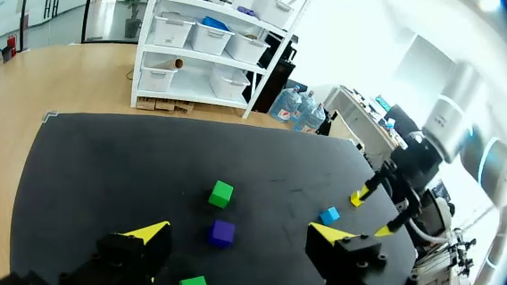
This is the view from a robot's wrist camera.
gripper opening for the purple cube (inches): 1.3
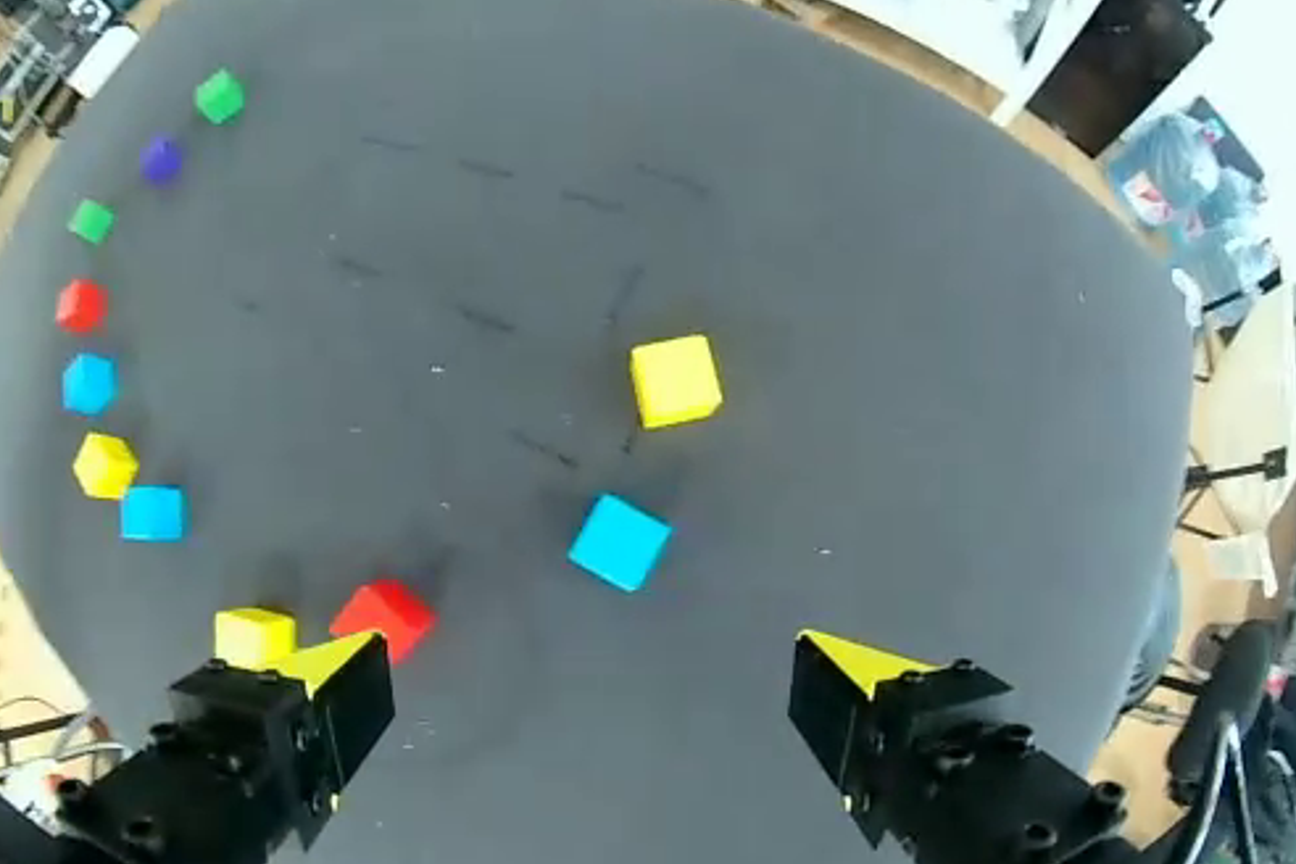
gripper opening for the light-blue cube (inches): 1.3
